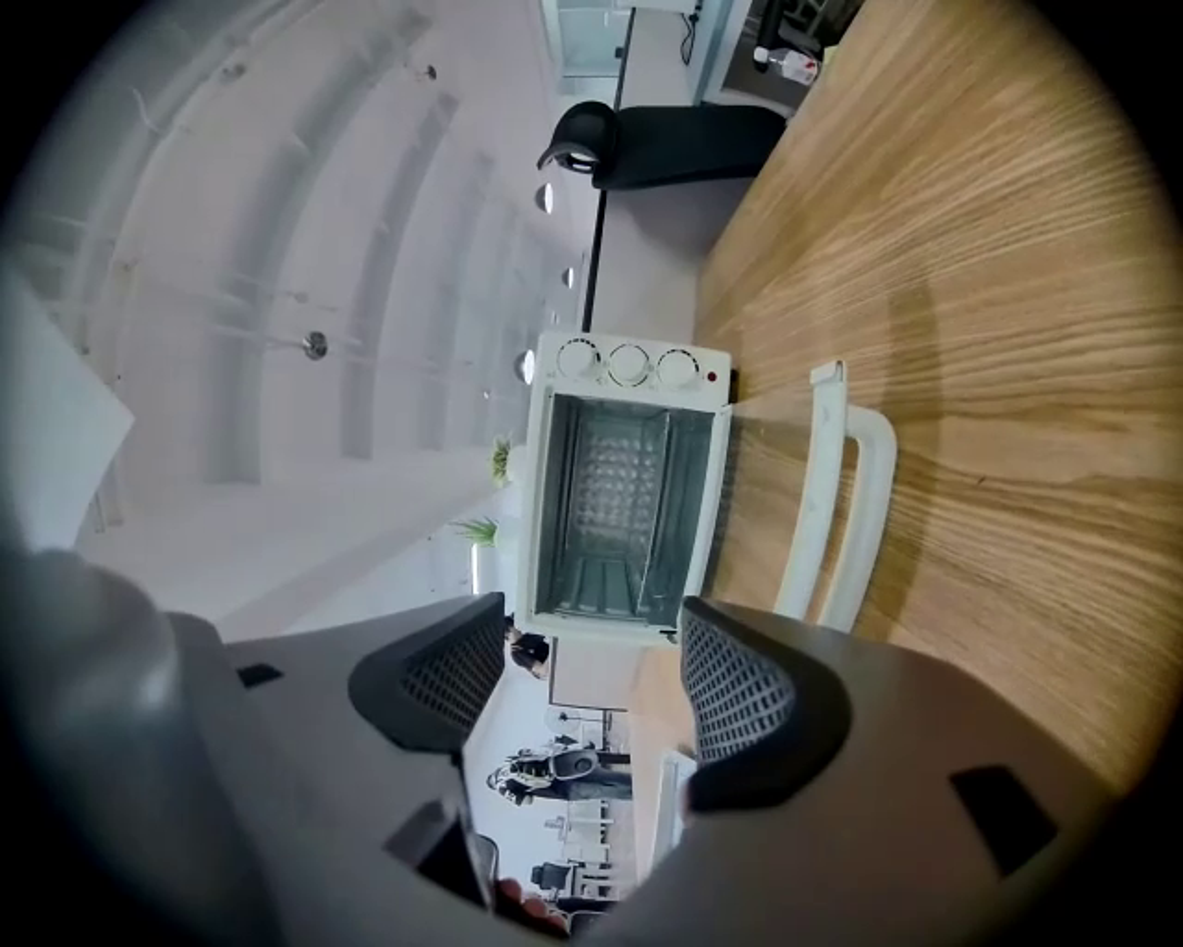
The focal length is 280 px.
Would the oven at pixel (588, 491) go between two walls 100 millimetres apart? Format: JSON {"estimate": false}
